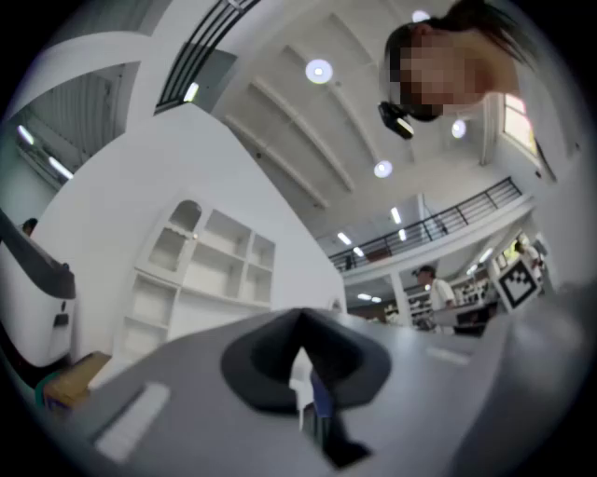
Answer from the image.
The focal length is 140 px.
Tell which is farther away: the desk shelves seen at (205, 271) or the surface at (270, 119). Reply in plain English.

The surface at (270, 119) is the more distant one.

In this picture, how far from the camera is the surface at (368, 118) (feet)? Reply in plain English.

The surface at (368, 118) sits about 11.6 ft away.

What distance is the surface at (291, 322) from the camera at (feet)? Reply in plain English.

About 0.4 ft from the camera.

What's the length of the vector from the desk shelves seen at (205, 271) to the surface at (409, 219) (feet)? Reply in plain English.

Close to 25.6 ft.

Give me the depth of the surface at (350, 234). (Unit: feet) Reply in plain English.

Maybe 21.4 ft.

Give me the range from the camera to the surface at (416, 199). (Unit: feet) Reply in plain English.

Maybe 16.3 ft.

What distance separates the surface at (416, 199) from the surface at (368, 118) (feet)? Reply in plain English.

approx 12.8 ft

